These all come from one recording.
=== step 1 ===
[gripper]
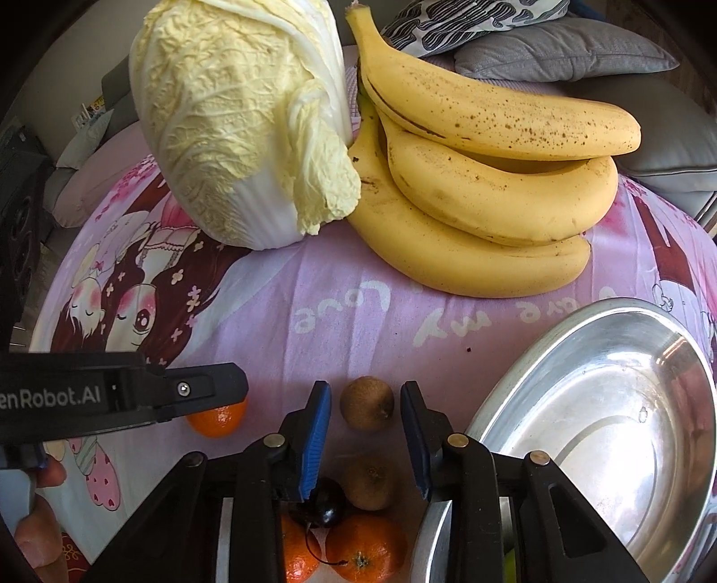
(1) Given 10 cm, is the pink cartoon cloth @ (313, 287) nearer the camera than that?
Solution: No.
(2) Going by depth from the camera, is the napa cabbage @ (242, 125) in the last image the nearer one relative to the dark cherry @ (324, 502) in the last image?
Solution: Yes.
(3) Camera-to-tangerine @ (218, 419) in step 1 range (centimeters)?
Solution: 11.0
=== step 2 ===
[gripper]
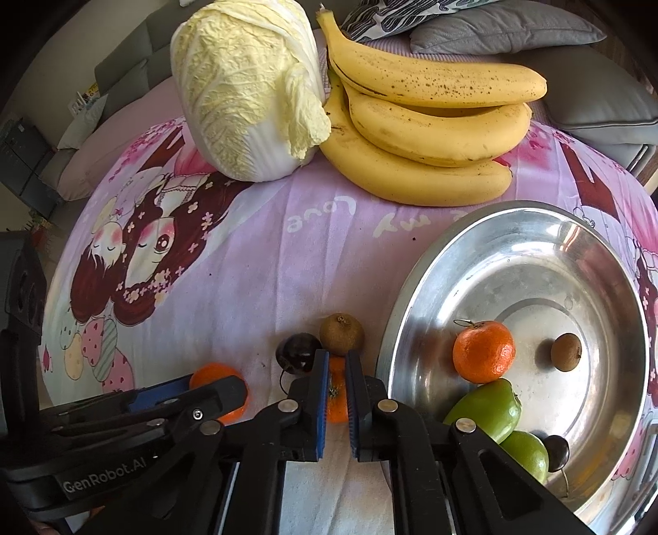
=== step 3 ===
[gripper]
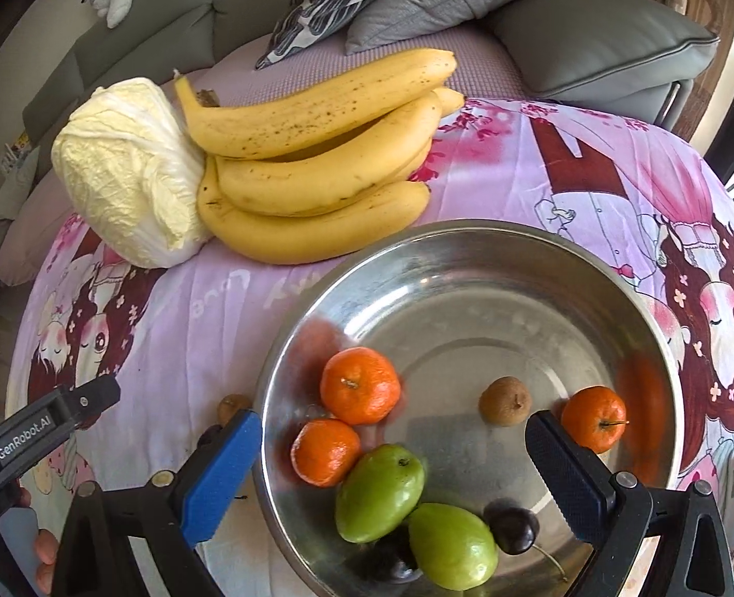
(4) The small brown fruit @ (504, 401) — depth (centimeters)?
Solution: 13.7
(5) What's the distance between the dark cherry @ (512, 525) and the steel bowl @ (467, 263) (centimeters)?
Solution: 14.7
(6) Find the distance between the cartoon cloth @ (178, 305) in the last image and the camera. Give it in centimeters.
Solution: 23.1
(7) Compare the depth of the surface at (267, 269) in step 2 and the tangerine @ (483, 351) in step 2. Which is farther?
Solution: surface at (267, 269) in step 2
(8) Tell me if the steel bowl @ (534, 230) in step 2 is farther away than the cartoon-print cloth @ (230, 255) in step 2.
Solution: No.
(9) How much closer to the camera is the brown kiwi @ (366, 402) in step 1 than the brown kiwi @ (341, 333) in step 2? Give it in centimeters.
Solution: 2.5
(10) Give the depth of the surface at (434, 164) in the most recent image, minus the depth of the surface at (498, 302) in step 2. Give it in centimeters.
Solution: 10.0
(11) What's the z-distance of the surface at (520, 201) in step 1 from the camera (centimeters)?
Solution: 10.3
